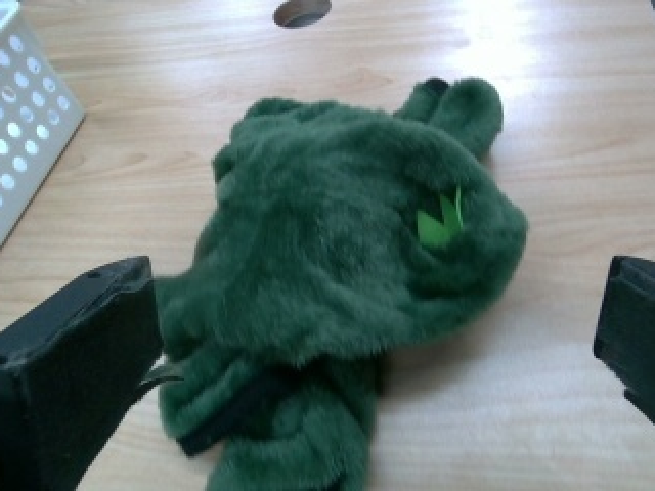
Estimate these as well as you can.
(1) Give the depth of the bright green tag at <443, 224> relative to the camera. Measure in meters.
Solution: Approximately 0.178 m.
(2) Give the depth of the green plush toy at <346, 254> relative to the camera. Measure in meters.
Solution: Approximately 0.173 m.
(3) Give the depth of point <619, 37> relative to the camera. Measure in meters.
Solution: Approximately 0.276 m.
